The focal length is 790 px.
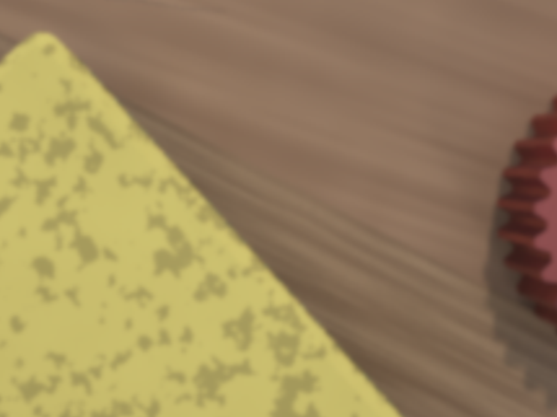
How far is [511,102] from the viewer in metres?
0.149

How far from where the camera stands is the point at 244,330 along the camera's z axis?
11.4 cm

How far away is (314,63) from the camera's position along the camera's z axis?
0.144 meters

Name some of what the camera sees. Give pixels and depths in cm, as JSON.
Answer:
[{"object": "sponge", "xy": [104, 384], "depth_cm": 11.3}]

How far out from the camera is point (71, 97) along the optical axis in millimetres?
109

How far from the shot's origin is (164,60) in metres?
0.141
